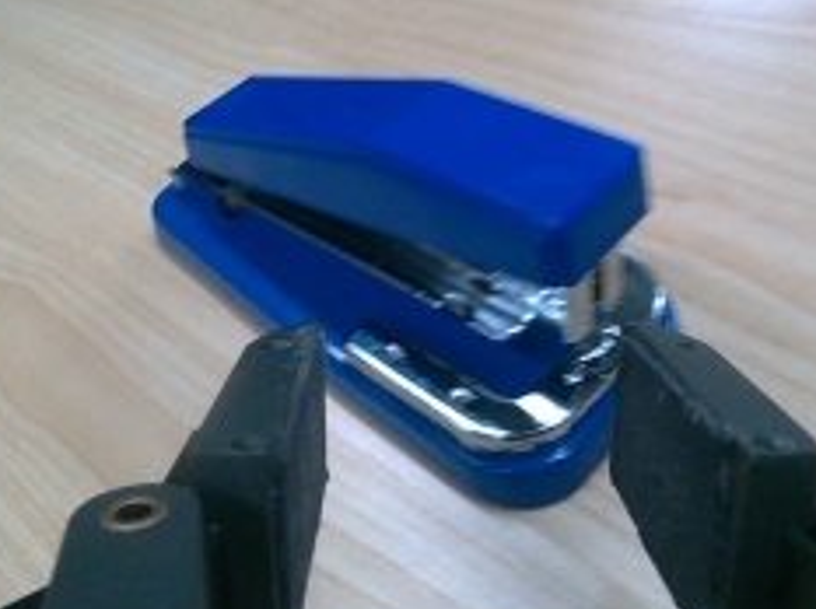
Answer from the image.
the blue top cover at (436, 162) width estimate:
1.1 inches
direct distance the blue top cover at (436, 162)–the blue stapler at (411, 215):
0.4 inches
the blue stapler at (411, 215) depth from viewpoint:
5.1 inches
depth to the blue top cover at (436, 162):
4.8 inches
